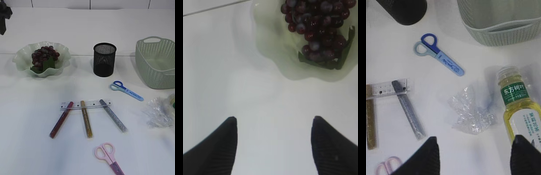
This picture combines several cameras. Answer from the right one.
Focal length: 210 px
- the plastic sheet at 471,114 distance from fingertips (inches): 10.6
